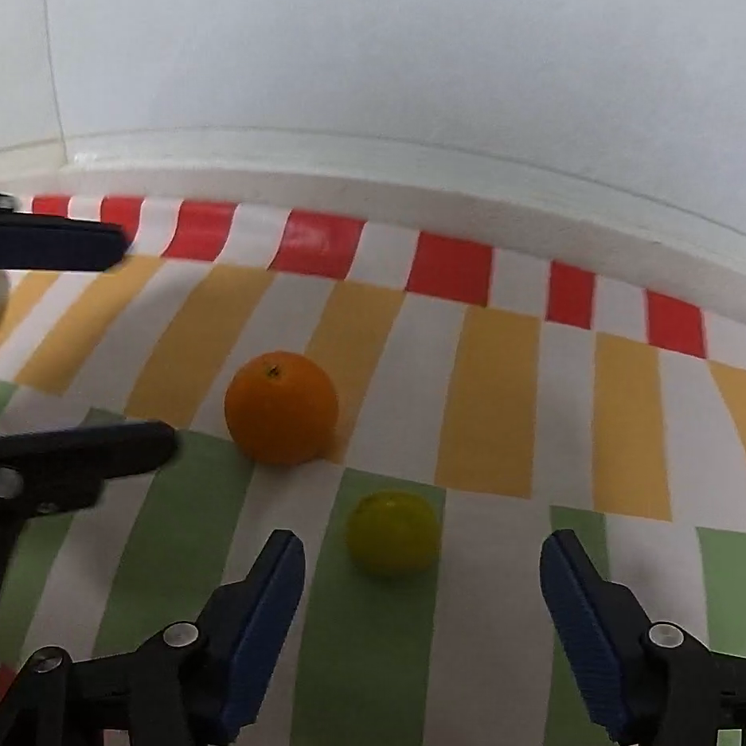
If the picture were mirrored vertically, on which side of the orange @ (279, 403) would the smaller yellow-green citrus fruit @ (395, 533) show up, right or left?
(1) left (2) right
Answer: (2)
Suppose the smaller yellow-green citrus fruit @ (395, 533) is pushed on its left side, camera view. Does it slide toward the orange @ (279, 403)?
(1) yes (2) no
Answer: (2)
